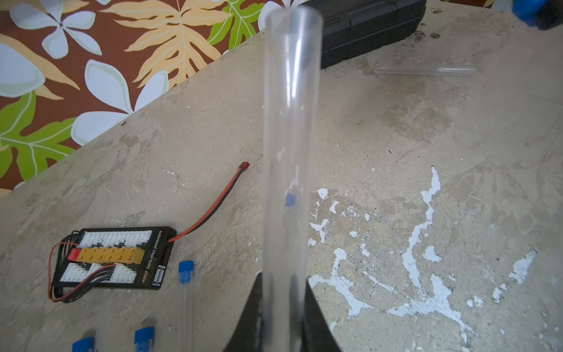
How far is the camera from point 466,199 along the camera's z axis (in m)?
0.23

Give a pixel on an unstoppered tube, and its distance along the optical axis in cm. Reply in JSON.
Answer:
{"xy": [427, 71], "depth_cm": 34.7}

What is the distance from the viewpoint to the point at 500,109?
282 millimetres

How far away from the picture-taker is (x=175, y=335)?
0.678 ft

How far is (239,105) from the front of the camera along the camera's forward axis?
0.38m

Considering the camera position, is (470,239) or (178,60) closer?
(470,239)

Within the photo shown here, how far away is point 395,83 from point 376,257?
283 mm

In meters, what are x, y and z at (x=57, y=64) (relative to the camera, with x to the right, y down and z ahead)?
(-0.381, -0.174, 0.337)

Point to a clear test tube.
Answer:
(292,128)

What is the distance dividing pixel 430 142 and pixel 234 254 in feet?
0.97

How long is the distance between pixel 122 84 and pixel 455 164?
1.954 feet

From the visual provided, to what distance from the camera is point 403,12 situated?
1.169 ft

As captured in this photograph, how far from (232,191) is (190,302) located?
0.13 metres

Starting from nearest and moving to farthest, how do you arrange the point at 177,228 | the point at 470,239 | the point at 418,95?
the point at 470,239, the point at 177,228, the point at 418,95

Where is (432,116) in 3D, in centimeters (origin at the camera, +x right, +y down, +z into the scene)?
(22.7, -8.0, 29.5)

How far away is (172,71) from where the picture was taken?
460mm

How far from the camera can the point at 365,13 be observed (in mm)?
349

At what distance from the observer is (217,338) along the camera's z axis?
0.654 feet

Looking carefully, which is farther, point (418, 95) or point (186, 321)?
point (418, 95)
